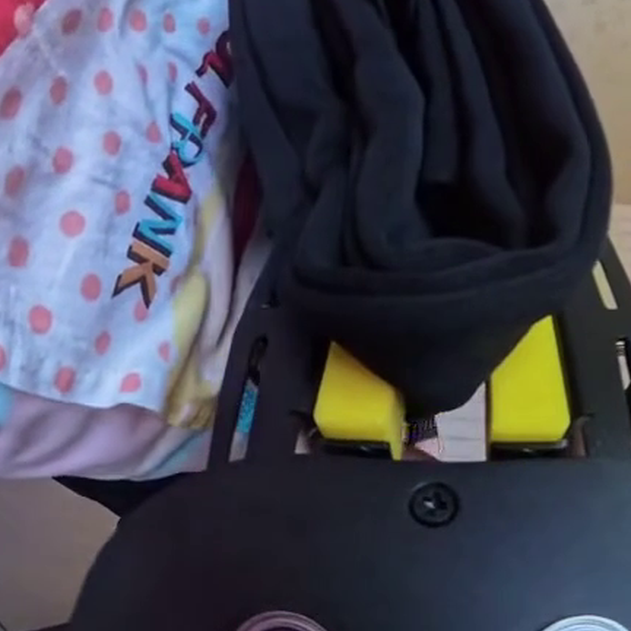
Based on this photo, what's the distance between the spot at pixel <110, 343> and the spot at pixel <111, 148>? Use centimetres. 7.7 cm
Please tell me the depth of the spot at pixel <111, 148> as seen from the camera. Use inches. 6.0 in
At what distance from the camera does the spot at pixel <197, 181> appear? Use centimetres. 20.0 cm
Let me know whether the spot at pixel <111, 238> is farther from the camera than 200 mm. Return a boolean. False
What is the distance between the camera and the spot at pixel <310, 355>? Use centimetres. 8.3 cm
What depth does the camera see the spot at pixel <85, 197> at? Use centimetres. 14.6 cm
